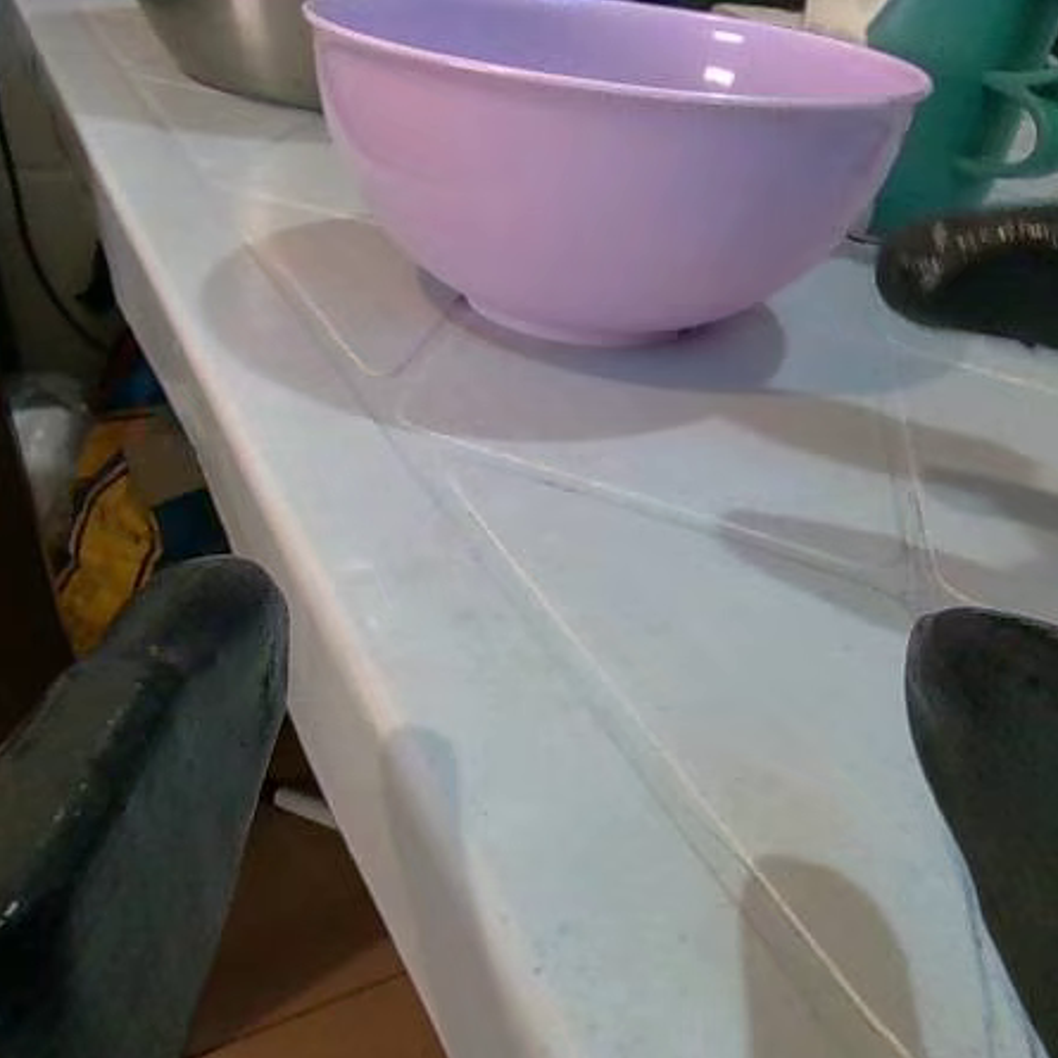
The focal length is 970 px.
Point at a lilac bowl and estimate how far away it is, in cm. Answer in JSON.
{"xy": [597, 153], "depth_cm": 17.9}
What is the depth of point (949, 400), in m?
0.235
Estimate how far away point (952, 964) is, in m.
0.111
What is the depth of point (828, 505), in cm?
19.0
